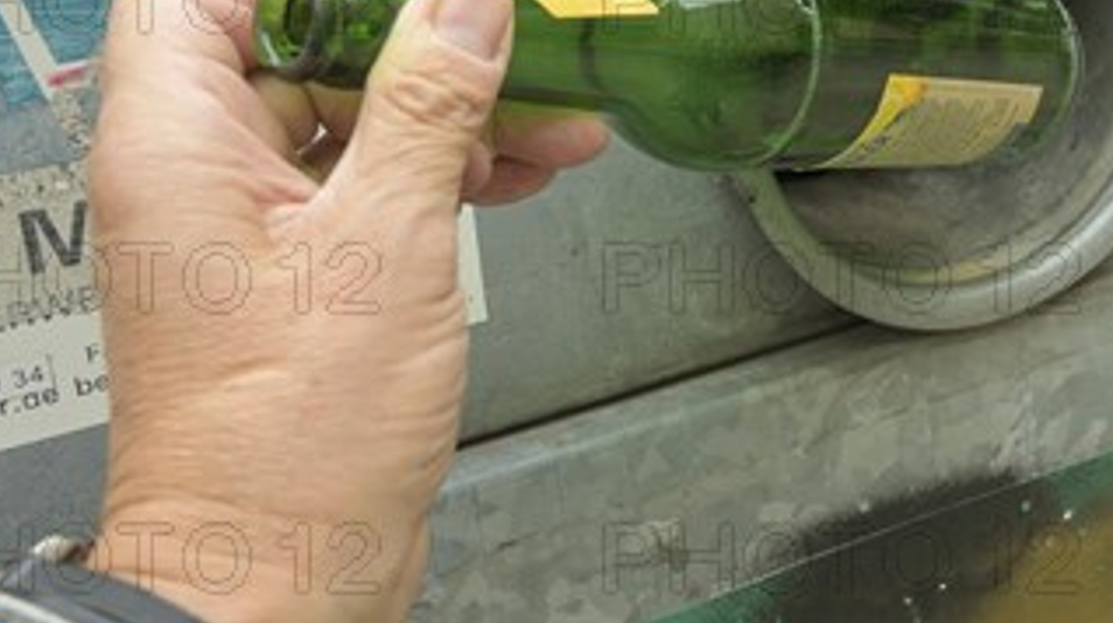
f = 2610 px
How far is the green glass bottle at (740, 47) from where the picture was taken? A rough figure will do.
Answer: 69 centimetres.
